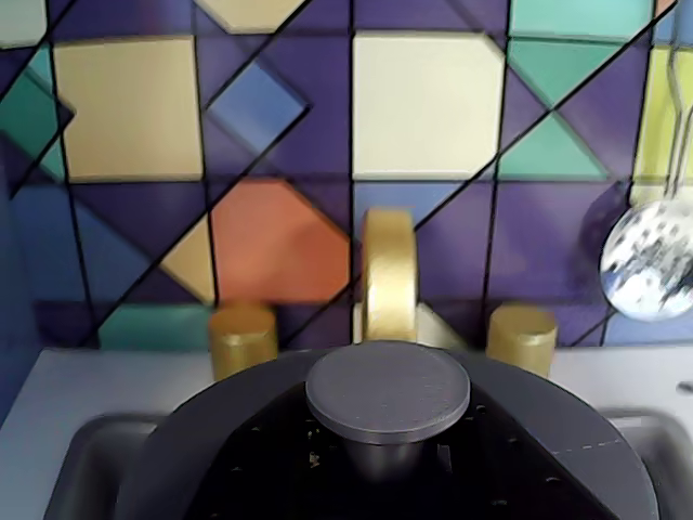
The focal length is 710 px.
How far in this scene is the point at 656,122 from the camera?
28.4 centimetres

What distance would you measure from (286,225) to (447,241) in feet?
0.23

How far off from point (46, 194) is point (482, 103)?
191 millimetres

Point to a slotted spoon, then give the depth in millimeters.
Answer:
(650,261), 297 millimeters

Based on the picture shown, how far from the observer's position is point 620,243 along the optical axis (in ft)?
0.97

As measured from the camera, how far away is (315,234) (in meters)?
0.31

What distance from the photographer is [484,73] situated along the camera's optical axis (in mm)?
276

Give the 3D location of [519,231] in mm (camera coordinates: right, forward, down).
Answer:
(64, 306, -11)

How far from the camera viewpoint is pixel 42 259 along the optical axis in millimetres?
317

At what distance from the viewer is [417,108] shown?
0.926ft

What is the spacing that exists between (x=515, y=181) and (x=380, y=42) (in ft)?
0.26

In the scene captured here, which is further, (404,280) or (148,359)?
(148,359)

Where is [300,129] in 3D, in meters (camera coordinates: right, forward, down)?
(-0.029, 0.286, -0.051)

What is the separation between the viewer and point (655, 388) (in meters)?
0.31

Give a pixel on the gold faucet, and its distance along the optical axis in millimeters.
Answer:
[388,276], 230 millimeters

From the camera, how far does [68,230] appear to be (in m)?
0.31

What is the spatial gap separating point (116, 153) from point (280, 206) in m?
0.07

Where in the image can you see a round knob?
[388,387]

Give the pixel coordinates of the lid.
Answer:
(217,429)
